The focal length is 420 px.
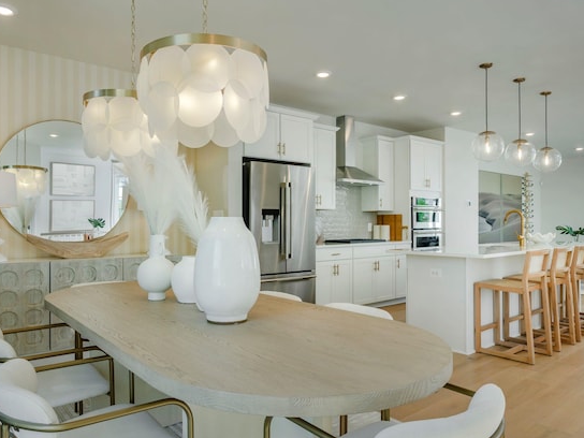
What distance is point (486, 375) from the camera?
3259 mm

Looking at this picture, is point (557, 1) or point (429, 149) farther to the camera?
point (429, 149)

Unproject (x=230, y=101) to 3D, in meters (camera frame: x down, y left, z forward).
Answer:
(-0.47, 0.25, 1.67)

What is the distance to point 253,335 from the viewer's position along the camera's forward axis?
4.48ft

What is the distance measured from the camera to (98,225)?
4075 mm

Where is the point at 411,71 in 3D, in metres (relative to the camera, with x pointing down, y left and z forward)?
(-1.48, -1.20, 4.30)

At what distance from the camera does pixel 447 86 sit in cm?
477

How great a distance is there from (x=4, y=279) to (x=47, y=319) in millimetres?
456

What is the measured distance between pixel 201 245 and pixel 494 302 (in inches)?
140

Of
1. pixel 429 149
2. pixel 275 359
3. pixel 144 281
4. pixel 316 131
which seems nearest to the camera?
pixel 275 359

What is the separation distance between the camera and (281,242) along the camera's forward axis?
4.51m

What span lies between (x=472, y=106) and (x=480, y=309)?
2949mm

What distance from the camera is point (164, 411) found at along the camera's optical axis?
2.07m

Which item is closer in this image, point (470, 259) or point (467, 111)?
point (470, 259)

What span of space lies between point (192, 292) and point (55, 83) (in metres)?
3.10

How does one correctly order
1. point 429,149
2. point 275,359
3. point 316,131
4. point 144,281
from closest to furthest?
point 275,359
point 144,281
point 316,131
point 429,149

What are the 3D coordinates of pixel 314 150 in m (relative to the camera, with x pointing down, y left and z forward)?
(-0.85, -0.27, 5.30)

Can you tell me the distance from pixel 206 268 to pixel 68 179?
3.17 metres

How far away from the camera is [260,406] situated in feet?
2.90

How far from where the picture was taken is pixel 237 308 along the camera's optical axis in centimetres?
145

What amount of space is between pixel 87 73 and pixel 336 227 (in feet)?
12.0

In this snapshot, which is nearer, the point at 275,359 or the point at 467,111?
the point at 275,359

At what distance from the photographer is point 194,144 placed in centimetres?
190
